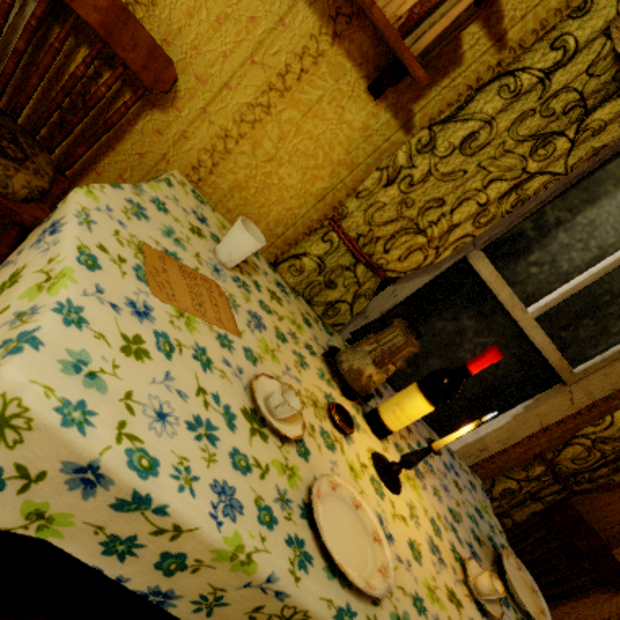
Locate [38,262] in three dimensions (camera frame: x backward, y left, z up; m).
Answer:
(-1.05, 0.57, 0.10)

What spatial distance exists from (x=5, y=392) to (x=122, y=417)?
0.20 meters

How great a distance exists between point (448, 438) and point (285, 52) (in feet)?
4.43

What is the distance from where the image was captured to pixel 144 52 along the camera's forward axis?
1708 mm

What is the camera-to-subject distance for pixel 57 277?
0.99 meters

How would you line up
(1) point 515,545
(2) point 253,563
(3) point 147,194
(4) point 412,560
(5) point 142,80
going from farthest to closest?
(1) point 515,545 → (5) point 142,80 → (3) point 147,194 → (4) point 412,560 → (2) point 253,563

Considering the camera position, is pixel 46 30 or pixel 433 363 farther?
pixel 433 363

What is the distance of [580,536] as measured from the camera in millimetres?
2663

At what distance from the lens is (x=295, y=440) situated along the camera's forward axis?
131cm

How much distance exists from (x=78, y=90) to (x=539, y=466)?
2.51 m

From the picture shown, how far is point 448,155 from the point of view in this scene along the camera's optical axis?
6.04 feet

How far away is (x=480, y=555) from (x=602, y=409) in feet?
3.47

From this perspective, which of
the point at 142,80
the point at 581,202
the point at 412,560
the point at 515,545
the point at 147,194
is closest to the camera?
the point at 412,560

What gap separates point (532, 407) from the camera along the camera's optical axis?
2.54 meters

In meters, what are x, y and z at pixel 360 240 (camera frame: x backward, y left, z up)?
(-2.02, -0.17, 0.24)

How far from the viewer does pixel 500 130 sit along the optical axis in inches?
71.9

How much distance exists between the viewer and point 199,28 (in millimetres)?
1811

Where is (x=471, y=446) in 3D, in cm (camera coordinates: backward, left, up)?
(-263, -78, -69)

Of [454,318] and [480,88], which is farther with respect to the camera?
[454,318]

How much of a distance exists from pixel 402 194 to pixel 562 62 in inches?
21.5

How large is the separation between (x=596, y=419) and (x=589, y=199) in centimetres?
104

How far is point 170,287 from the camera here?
1.29 meters

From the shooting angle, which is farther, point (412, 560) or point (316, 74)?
point (316, 74)
